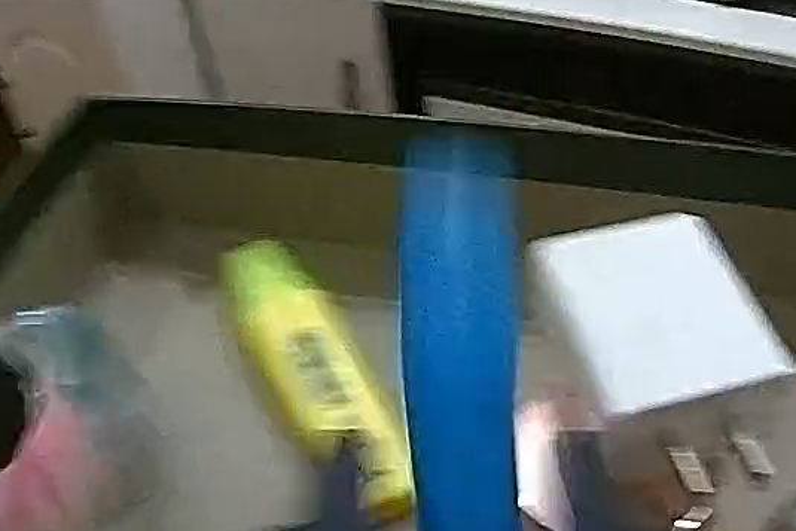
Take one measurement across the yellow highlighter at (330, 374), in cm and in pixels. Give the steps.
Actual size ≈ 2.7 cm
Edges: (276, 405), (361, 357)
Apparent size = √((361 − 276)² + (405 − 357)²) = 98 px
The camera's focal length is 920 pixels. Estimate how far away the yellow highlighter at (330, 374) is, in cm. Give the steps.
Depth = focal length × actual size / apparent size = 920 × 2.7 / 98 = 25.3 cm
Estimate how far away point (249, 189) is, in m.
0.29
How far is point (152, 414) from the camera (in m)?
0.25
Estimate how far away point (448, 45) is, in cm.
110.2
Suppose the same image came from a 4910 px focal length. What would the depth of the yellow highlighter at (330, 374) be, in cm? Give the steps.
Depth = focal length × actual size / apparent size = 4910 × 2.7 / 98 = 135.3 cm
